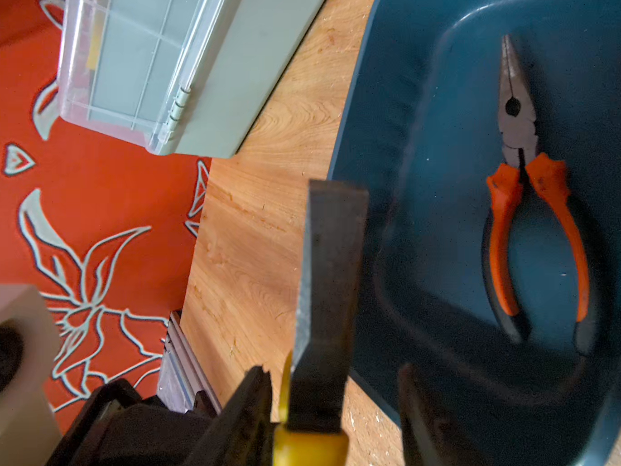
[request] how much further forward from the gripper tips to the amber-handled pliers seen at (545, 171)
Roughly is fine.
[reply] 9 centimeters or so.
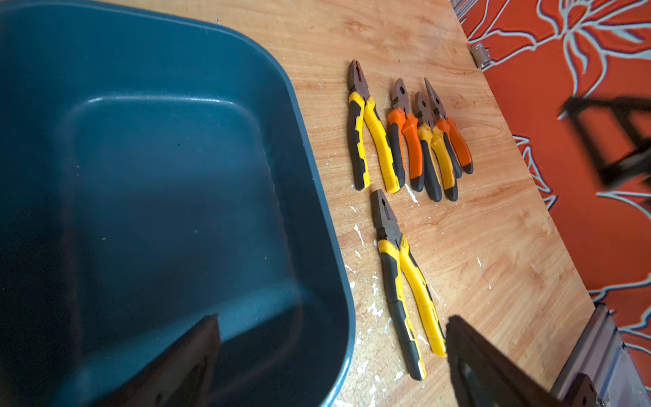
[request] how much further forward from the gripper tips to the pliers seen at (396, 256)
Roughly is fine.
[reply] 13 centimeters or so.
